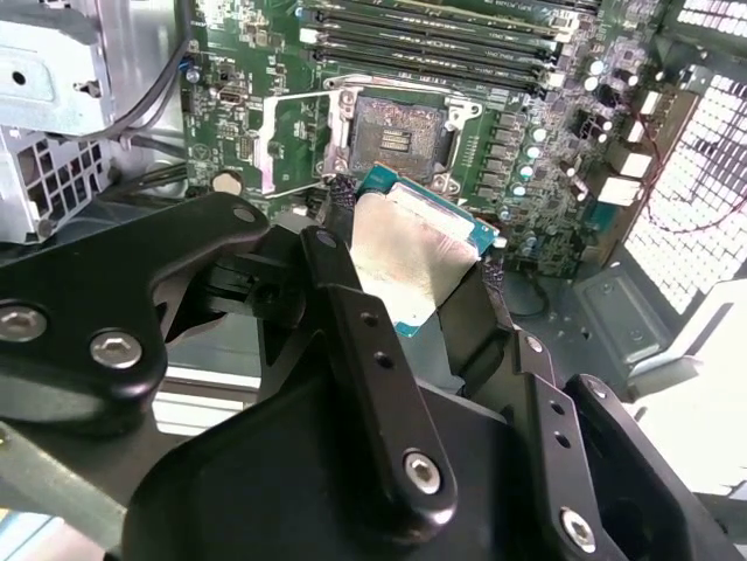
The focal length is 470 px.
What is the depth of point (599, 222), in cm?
33.7
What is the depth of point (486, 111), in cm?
30.0
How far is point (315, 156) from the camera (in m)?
0.321
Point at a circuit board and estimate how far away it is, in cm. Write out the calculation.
Location: (491, 99)
Edge pixels: (186, 139), (613, 139)
Size in pixels = 613 - 186 = 427 px
True size ≈ 28.8 cm
Distance = focal length · true size / size in pixels = 470 · 28.8 / 427 = 31.7 cm
